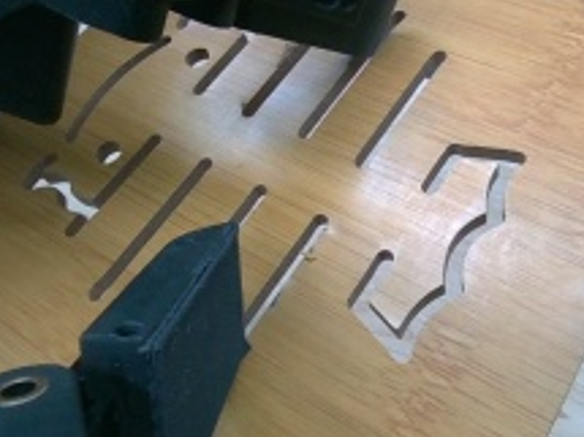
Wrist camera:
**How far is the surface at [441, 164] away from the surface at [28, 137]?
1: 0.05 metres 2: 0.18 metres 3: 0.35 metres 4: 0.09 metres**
4

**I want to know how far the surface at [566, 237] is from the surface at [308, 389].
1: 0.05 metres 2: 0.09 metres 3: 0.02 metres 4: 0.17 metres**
1

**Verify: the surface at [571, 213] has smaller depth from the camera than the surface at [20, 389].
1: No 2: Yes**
1

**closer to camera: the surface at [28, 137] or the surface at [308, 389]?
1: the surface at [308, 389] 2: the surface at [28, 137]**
1

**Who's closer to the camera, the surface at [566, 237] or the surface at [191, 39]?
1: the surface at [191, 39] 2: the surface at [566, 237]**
2

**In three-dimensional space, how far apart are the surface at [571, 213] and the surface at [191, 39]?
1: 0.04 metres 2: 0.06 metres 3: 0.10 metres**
3

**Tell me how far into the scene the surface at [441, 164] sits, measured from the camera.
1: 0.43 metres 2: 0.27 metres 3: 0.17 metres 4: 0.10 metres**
4

